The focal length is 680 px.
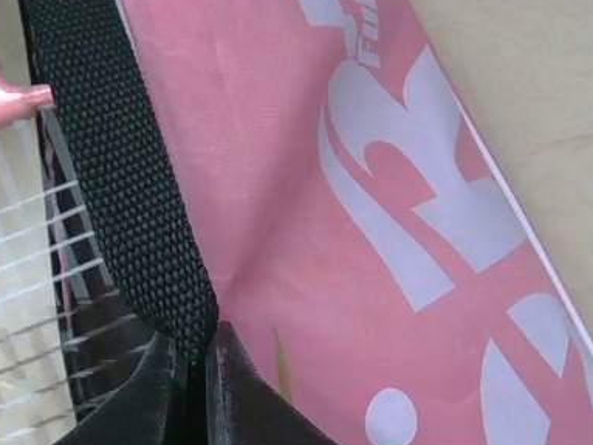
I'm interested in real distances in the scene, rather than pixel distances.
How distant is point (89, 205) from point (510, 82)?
0.224m

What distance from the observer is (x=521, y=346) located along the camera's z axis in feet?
0.847

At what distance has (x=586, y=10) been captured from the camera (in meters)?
0.300

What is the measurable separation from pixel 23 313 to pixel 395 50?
202 millimetres

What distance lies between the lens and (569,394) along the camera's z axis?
267mm

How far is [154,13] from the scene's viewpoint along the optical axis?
0.500 ft

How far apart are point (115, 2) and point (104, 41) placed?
1.0 centimetres

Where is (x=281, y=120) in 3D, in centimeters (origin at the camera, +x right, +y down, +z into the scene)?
(-0.5, -2.6, 17.2)

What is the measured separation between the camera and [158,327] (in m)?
0.121

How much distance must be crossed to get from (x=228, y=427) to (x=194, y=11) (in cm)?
11.0

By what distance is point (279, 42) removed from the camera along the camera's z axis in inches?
7.17

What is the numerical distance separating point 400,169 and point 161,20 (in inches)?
4.64

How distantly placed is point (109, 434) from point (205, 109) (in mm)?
91

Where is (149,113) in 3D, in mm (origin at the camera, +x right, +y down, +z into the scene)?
(-30, -22, 134)

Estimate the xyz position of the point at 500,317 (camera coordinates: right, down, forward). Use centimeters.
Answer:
(7.3, 3.5, 25.6)

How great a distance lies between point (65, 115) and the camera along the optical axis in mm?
129

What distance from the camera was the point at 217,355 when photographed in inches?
4.52

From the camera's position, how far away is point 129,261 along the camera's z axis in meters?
0.122
